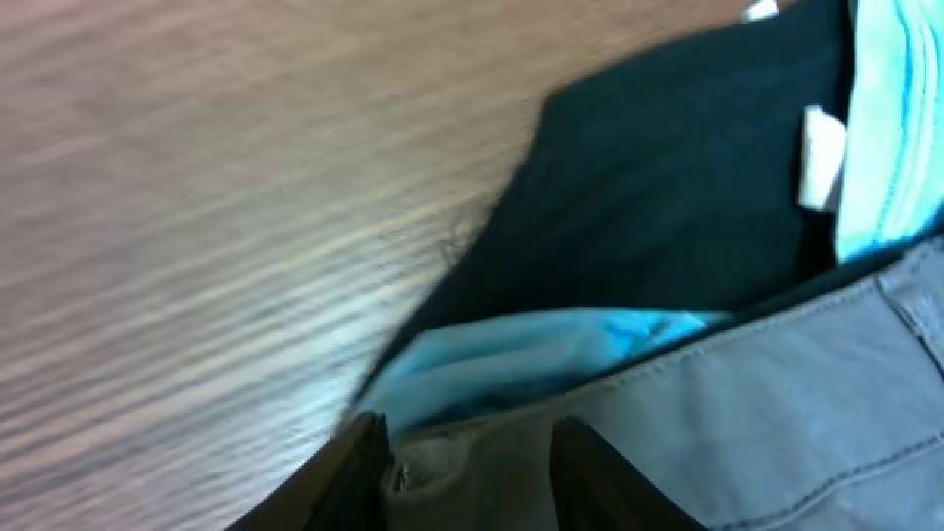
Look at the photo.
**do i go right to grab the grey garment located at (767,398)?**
yes

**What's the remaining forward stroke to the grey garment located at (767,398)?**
0.023 meters

